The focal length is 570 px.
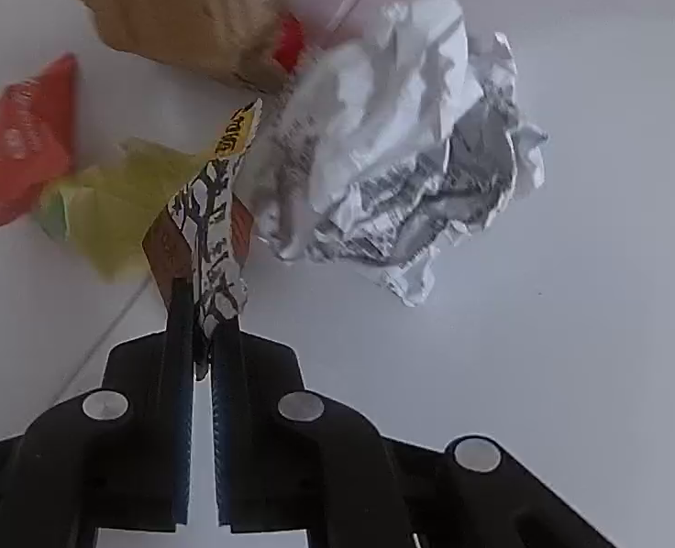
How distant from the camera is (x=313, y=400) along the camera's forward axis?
89 millimetres

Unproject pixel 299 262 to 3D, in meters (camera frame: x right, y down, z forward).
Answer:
(-0.010, -0.003, 0.151)

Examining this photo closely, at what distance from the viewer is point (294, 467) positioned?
0.082 m

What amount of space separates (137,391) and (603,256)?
0.103 m

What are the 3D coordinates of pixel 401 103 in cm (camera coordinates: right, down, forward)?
(1.1, -2.6, 8.7)

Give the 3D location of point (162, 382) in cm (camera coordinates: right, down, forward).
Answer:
(-2.8, 1.9, 9.0)

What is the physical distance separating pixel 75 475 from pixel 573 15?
14.6cm

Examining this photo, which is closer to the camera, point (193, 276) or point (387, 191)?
point (387, 191)

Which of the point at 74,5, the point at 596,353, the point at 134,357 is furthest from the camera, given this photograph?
the point at 74,5

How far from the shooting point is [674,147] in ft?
0.384

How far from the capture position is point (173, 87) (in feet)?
0.568

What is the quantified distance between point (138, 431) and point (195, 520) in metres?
0.091

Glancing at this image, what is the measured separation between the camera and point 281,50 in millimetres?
132

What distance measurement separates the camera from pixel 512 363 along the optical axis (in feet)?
0.423

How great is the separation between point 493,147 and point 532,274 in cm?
4.0

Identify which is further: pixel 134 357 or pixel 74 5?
pixel 74 5

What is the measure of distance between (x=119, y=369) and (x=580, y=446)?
10.3 cm

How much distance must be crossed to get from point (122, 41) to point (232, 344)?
0.108 meters

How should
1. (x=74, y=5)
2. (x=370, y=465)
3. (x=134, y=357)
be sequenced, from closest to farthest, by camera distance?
(x=370, y=465) → (x=134, y=357) → (x=74, y=5)

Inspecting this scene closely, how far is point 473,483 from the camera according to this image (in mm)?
76

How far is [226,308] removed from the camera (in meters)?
0.109

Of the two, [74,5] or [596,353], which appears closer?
[596,353]

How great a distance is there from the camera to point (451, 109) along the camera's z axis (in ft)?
0.292
